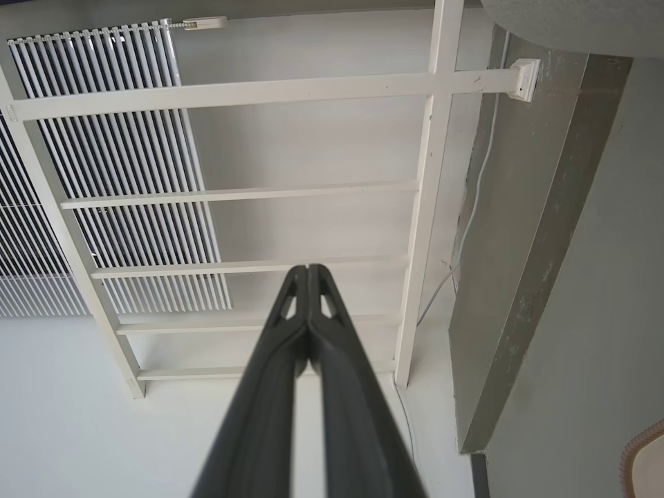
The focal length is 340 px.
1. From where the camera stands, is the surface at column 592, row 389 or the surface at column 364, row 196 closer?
surface at column 592, row 389
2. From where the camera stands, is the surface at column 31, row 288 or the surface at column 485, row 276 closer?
surface at column 485, row 276
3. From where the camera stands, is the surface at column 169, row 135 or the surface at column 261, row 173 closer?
surface at column 169, row 135
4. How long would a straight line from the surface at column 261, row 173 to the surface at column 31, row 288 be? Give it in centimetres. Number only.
89.3
